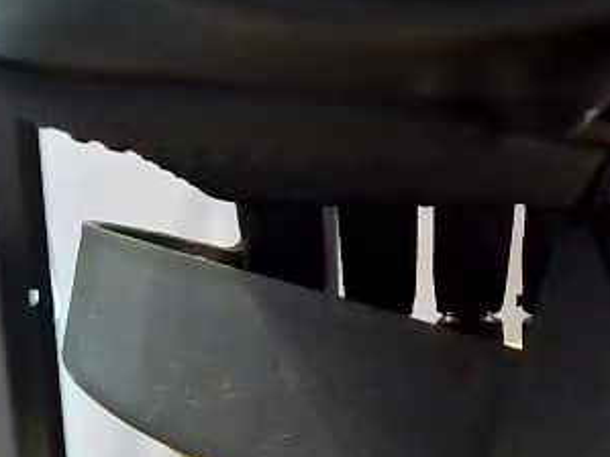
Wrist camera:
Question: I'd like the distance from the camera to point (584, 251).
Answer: 2.3 inches

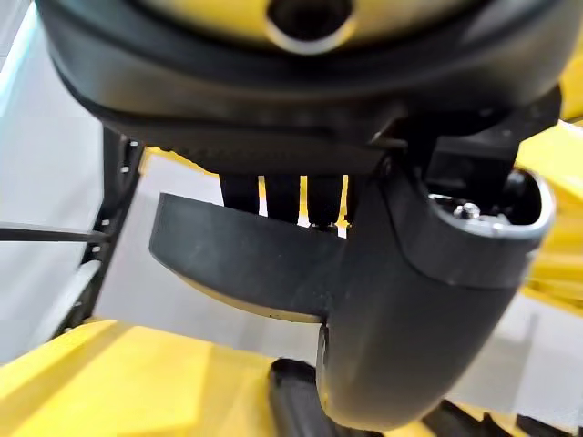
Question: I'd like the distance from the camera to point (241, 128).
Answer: 2.2 inches

